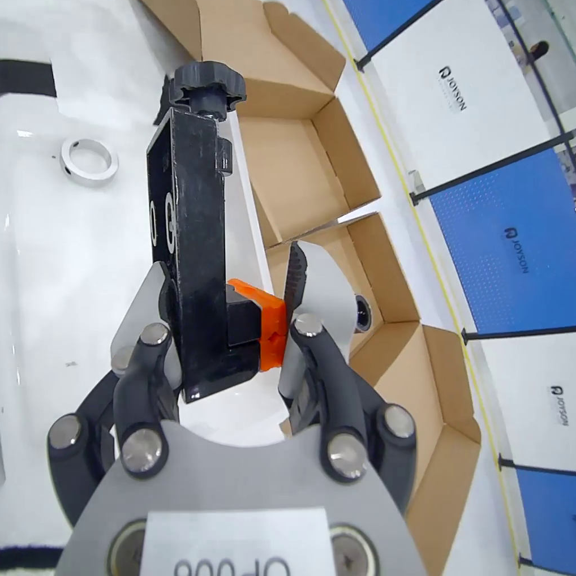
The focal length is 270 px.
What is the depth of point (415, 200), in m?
2.498
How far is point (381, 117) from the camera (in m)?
2.471
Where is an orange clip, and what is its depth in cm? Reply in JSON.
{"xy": [273, 342], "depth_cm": 11.7}
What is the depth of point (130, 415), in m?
0.066
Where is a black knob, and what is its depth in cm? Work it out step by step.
Pixel: (209, 87)
Edge pixels: (173, 78), (245, 98)
Size in the image = √((245 − 173)² + (98 − 78)²) = 75 px
Real size ≈ 2.9 cm
Distance = focal length × real size ÷ size in the image = 270 × 2.9 ÷ 75 = 10.4 cm
